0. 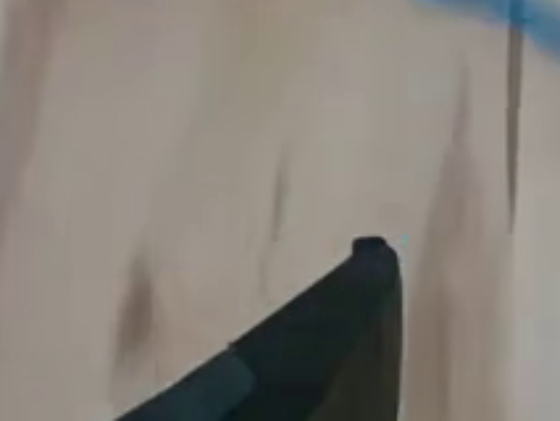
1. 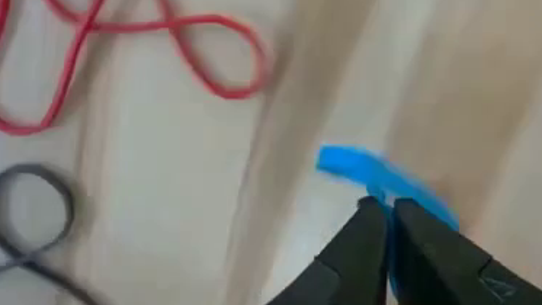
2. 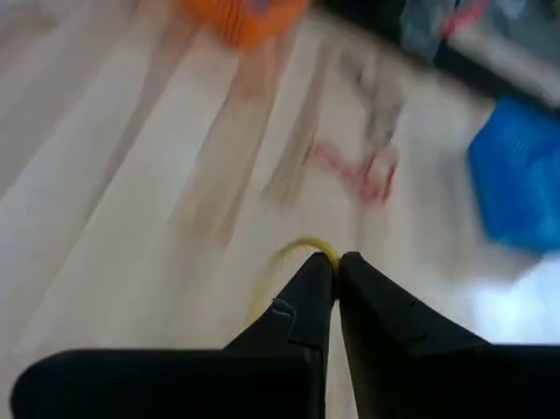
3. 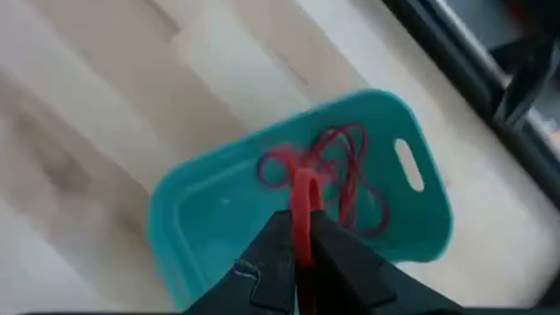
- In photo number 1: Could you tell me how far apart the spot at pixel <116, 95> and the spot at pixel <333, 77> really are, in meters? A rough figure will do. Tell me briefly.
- About 0.07 meters apart.
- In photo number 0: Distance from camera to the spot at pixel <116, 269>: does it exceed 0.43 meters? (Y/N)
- N.
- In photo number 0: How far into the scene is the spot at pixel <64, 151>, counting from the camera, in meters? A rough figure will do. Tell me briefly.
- Estimated at 0.22 meters.
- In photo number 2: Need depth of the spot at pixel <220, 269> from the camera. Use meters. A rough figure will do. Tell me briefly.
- Roughly 0.25 meters.
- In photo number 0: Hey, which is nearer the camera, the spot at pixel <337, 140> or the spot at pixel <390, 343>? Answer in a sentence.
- The spot at pixel <390, 343> is the nearer one.
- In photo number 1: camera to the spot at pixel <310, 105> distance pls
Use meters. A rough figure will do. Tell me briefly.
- Roughly 0.15 meters from the viewpoint.
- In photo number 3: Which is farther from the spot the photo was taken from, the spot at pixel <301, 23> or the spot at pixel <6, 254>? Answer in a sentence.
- The spot at pixel <301, 23> is more distant.
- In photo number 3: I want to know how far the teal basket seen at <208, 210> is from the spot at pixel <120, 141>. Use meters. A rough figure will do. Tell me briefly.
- Looks like 0.07 meters.
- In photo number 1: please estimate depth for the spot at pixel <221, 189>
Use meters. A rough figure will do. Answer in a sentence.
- It's roughly 0.17 meters from the lens.
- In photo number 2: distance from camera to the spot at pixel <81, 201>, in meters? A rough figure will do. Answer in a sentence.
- I'd estimate 0.24 meters.
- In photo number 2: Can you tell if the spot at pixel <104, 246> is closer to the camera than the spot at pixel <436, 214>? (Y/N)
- Y.
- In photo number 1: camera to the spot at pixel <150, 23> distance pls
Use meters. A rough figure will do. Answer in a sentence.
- I'd say 0.15 meters.
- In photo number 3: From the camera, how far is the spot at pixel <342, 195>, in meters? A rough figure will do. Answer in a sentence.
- The spot at pixel <342, 195> sits about 0.27 meters away.
